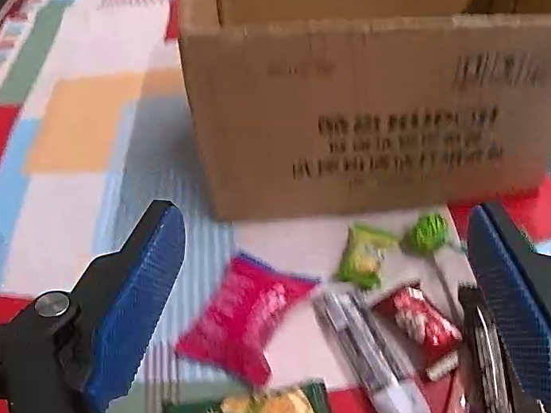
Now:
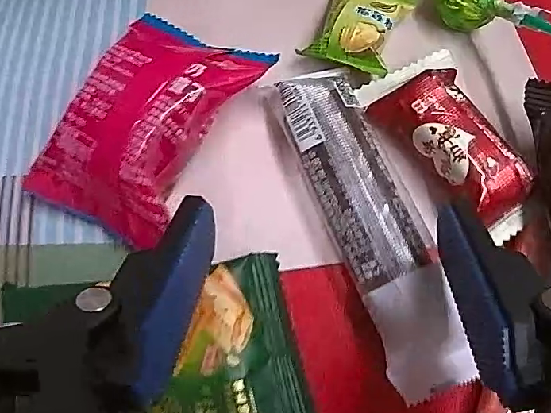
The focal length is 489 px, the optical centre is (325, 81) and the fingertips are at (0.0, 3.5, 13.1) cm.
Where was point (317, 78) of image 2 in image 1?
[343, 290]
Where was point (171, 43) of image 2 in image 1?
[262, 271]
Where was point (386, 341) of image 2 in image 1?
out of view
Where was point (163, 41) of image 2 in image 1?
[258, 271]
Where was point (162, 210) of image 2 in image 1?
[266, 361]
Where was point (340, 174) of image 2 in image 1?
[357, 339]
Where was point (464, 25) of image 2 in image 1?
[427, 251]
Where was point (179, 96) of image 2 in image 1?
[272, 302]
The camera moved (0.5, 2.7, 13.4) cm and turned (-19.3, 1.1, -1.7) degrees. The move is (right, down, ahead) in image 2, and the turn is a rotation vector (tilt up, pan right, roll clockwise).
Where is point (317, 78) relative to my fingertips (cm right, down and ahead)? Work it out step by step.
In image 1: (343, 290)
Lens distortion: too large to triangulate
Estimated depth: about 15.6 cm
Right of the camera = (x - centre x) * depth / focal length = (317 - 325) * 15.6 / 489 = -0.3 cm
Down from the camera = (y - centre y) * depth / focal length = (78 - 81) * 15.6 / 489 = -0.1 cm
From the fingertips = (right, down, depth) - fingertips = (-0.3, -0.1, 15.6) - (0.0, 3.5, 13.1) = (-0.3, -3.6, 2.5) cm
Between the fingers? no
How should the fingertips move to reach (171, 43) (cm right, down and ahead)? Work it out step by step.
In image 1: (262, 271)
Lens distortion: significant, but it mostly cancels in the depth
Corrected for the turn = (262, 271) rotated by (19.3, -1.1, 1.7) degrees = (254, 96)
Shift in x = 254 - 171 = 83 px
Pixels from centre = 254 - 325 = -71 px
Depth = (focal length * move right - pixels from centre * move ahead) / shift = (489 * 0.5 - (-71) * 13.4) / 83 = (244.5 - (-951.4)) / 83 = 1195.9 / 83 = 14.4 cm
Right of the camera: about -4.7 cm
Down from the camera: about -1.2 cm
From the fingertips = (right, down, depth) - fingertips = (-4.7, -1.2, 14.4) - (0.0, 3.5, 13.1) = (-4.7, -4.7, 1.3) cm
Between the fingers? no
